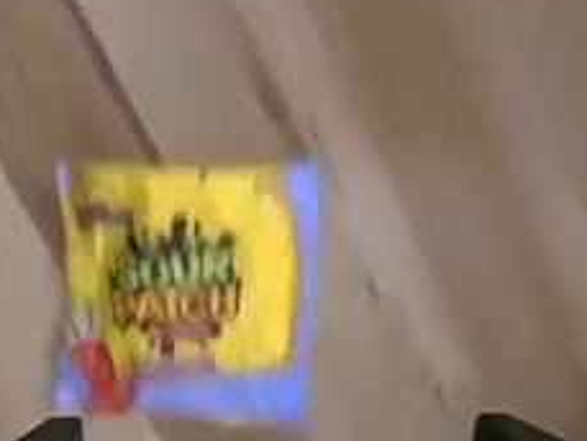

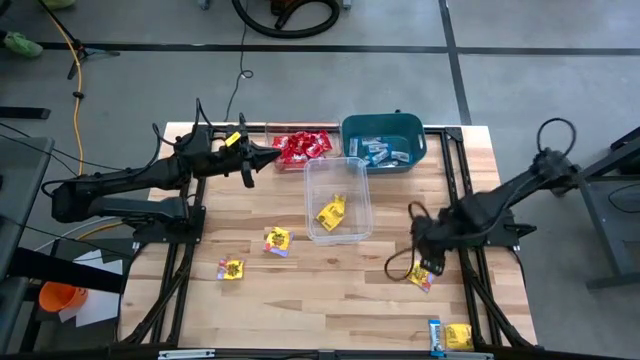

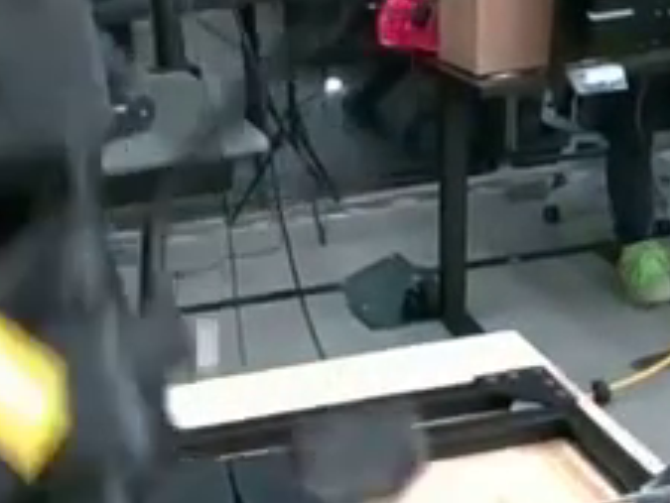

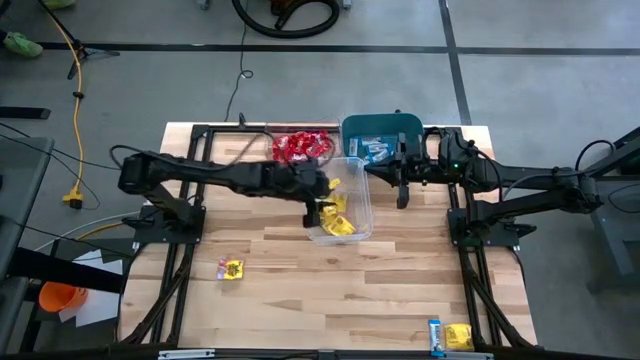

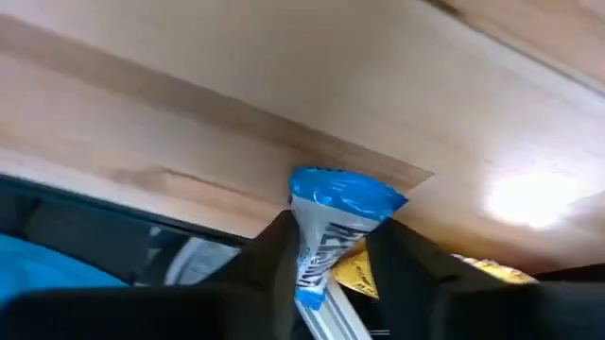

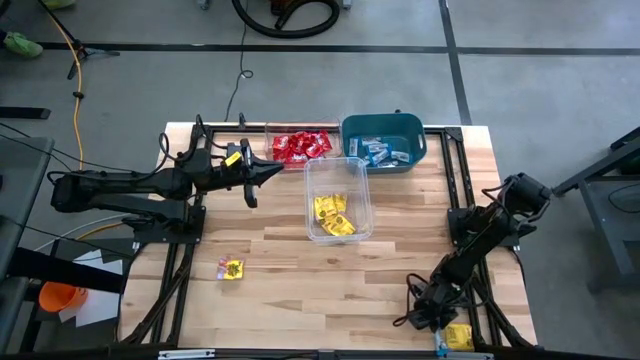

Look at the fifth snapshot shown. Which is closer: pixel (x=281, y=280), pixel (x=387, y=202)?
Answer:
The closer one is pixel (x=281, y=280).
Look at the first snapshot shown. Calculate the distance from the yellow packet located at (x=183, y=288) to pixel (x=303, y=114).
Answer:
Somewhere around 2.4 inches.
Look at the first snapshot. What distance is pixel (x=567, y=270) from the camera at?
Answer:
Pixel (x=567, y=270) sits about 9.6 inches away.
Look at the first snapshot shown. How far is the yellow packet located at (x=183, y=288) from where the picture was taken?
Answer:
That's 9.5 inches.
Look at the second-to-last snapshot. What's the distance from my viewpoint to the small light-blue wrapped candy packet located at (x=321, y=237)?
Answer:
About 4.0 inches.
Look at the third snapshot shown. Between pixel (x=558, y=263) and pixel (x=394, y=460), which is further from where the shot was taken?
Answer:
Pixel (x=558, y=263).
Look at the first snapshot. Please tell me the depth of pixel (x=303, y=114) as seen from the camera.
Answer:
The camera is 9.3 inches from pixel (x=303, y=114).
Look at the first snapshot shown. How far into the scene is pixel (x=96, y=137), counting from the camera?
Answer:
Pixel (x=96, y=137) sits about 9.4 inches away.
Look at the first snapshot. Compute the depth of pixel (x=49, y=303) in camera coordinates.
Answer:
Pixel (x=49, y=303) sits about 9.8 inches away.
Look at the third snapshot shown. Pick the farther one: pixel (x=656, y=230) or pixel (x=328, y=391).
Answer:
Pixel (x=656, y=230) is the more distant one.
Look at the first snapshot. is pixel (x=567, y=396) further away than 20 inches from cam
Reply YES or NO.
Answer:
NO.
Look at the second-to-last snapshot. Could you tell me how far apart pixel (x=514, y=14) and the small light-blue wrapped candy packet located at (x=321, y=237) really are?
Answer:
Estimated: 3.1 inches.
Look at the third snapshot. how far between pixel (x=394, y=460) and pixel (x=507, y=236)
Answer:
Just about 127.9 inches.
